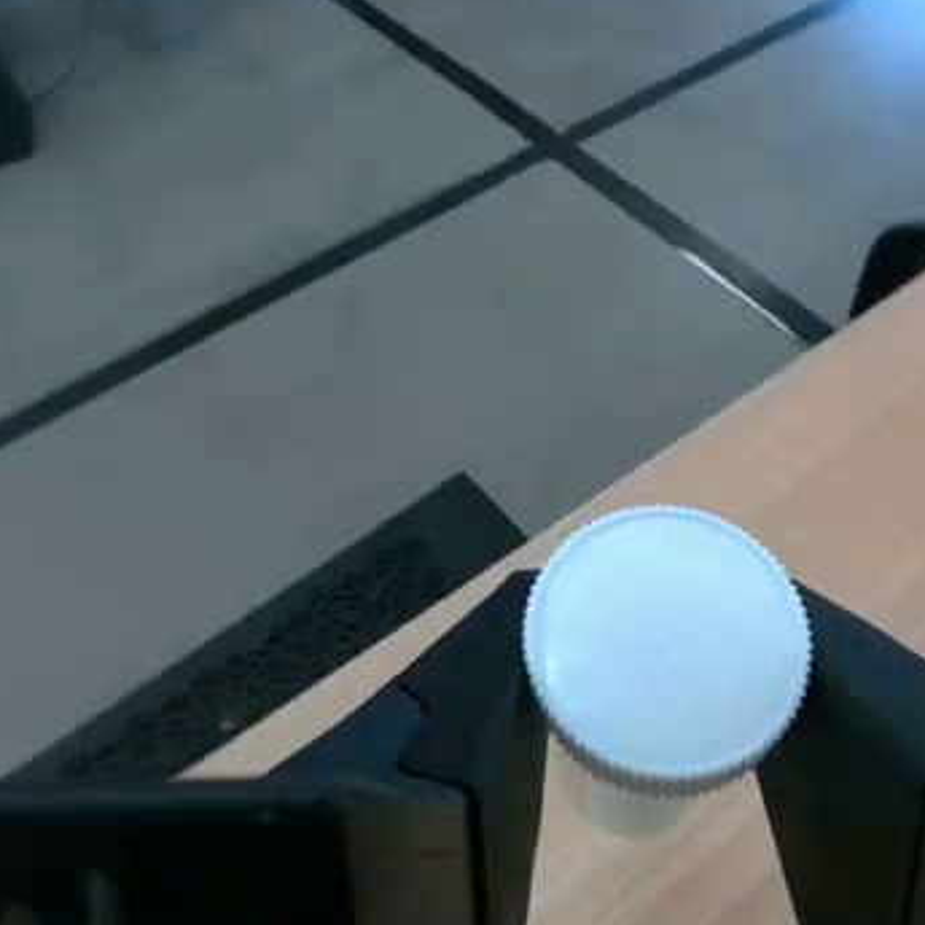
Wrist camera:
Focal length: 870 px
Query: How wide do my fingers need to spread to hold the bottle?
Result: 2.3 centimeters
